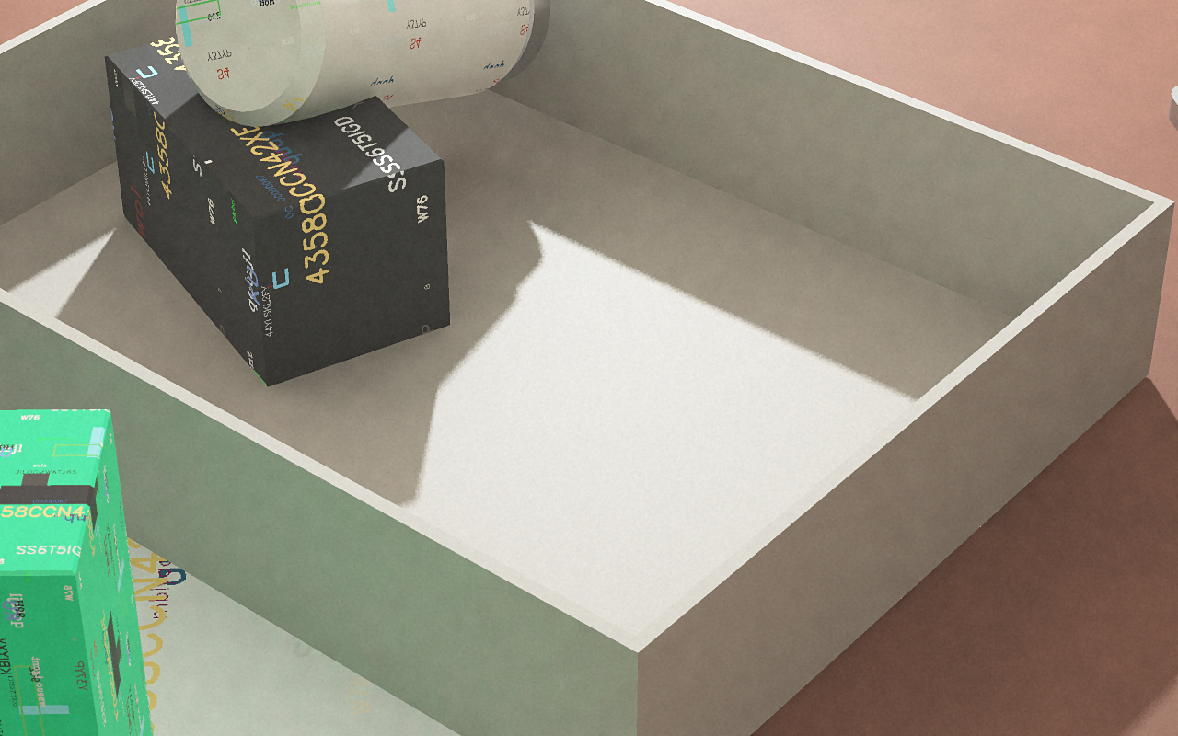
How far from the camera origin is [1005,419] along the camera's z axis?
920 millimetres

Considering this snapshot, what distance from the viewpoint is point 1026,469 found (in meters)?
0.952

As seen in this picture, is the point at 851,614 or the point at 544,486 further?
the point at 544,486

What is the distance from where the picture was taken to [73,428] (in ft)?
2.064

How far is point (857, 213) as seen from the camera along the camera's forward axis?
41.70 inches

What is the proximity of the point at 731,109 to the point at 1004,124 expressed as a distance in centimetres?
13.8

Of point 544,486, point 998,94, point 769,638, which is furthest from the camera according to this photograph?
point 998,94

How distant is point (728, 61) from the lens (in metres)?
1.065

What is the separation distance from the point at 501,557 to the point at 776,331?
162 mm

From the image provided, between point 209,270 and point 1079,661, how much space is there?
1.139 feet

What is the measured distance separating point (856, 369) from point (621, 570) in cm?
14.1

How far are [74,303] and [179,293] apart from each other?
40 mm

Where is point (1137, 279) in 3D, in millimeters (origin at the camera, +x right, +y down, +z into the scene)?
(191, -31, 964)

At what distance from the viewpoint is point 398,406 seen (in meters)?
0.988

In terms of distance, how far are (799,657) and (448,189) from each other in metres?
0.312

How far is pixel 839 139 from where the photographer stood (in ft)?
3.434

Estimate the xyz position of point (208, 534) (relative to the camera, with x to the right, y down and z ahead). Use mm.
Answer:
(-124, 54, 900)

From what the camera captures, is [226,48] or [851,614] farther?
[226,48]

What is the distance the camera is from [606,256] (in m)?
1.065

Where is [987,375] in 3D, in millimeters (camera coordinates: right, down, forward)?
(129, 3, 895)

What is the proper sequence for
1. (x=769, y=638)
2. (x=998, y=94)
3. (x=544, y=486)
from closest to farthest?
(x=769, y=638) → (x=544, y=486) → (x=998, y=94)

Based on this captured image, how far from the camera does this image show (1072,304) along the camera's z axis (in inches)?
36.52
